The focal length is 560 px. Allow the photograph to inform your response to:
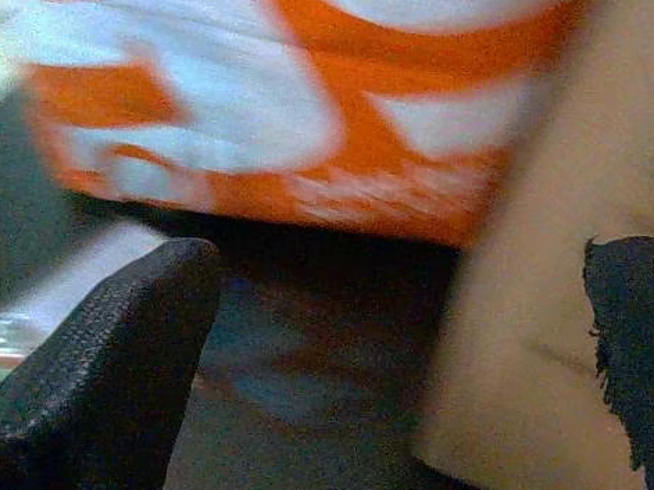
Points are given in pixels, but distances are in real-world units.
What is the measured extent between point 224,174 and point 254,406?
116 mm

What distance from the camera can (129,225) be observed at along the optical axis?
13.14 inches

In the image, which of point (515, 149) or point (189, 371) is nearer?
point (189, 371)

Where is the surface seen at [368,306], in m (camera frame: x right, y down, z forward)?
(0.023, 0.034, 0.314)

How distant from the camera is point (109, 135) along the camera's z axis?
295mm

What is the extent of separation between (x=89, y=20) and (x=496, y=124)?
0.616 ft

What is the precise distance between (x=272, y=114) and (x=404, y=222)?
9.5 cm

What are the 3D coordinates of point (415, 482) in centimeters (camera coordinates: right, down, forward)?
(4.0, 10.7, 25.9)

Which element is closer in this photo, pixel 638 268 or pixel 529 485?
pixel 638 268

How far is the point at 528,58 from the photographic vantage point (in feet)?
0.735

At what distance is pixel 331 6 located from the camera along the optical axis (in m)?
0.212

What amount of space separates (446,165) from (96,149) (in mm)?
187

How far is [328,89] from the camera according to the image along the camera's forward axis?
9.48 inches

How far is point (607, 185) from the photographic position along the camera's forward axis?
13.1cm

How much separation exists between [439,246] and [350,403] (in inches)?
4.46

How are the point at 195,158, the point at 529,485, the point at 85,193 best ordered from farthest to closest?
the point at 85,193, the point at 195,158, the point at 529,485

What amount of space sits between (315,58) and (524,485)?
193 millimetres

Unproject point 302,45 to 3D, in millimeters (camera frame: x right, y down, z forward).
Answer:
(-11, -82, 227)

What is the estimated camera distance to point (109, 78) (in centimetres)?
26.8

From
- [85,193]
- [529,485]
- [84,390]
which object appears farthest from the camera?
[85,193]

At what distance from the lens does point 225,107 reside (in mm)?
260

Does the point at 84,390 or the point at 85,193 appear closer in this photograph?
the point at 84,390

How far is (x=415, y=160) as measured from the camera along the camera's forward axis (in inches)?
10.43
